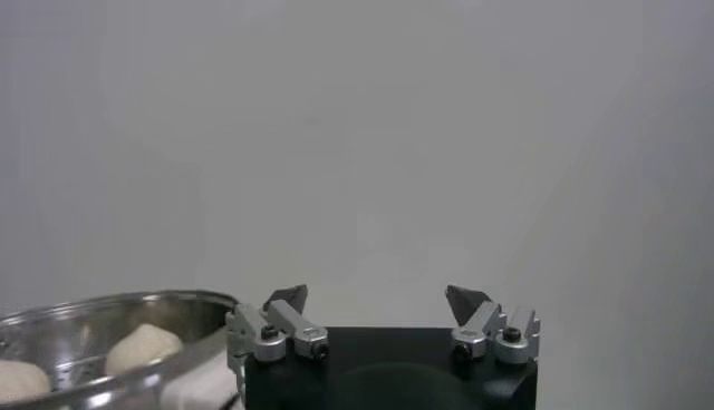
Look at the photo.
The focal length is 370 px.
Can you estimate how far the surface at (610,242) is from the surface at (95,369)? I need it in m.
About 0.689 m.
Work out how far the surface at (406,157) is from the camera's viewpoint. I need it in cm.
About 57.2 cm.
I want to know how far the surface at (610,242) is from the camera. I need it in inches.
About 20.1 in.
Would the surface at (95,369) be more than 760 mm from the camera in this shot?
No.
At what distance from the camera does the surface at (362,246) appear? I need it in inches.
About 23.4 in.
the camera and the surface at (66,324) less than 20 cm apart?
No.
